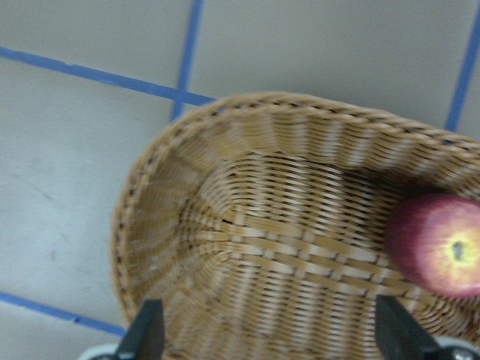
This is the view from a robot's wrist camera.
Compute the depth of the basket near <252, 211> in camera coordinates. Answer in centimetres. Format: JSON
=> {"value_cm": 30.4}
How far ahead of the fingertips is the red apple near <432, 230>, measured along the gripper's pointing direction? Answer in centimetres. Format: JSON
=> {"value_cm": 8.9}
In which lateral direction, left or right, does the red apple near <432, 230> sit relative to the gripper? Format: JSON
=> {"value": "right"}
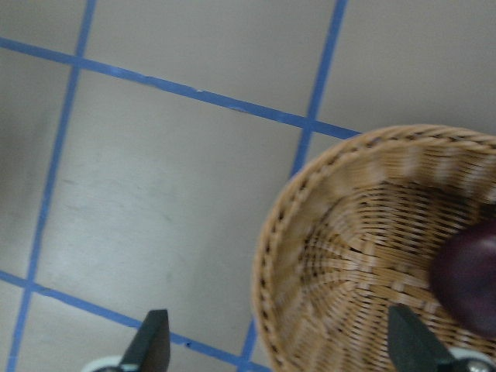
Compute the depth of the dark maroon apple near <463, 266> in camera coordinates. Answer in centimetres. Format: JSON
=> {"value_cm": 27.3}
How far ahead of the fingertips is the basket near <357, 226>, measured along the gripper's pointing direction? Answer in centimetres. Format: JSON
=> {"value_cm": 15.7}
In which lateral direction, left or right, does the basket near <357, 226> sit relative to the gripper? Format: JSON
=> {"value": "right"}
